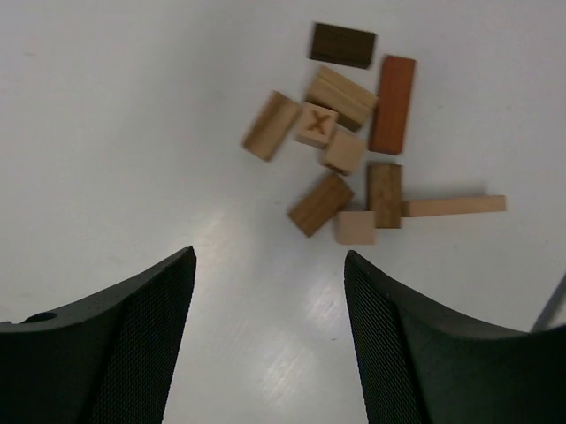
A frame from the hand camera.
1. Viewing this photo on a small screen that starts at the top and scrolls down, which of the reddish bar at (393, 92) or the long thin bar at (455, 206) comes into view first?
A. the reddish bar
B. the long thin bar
A
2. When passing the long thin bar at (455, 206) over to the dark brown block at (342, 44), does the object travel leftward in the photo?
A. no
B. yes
B
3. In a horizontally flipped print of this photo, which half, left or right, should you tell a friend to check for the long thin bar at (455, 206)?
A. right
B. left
B
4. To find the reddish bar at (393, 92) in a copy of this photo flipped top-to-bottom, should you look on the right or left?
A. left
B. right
B
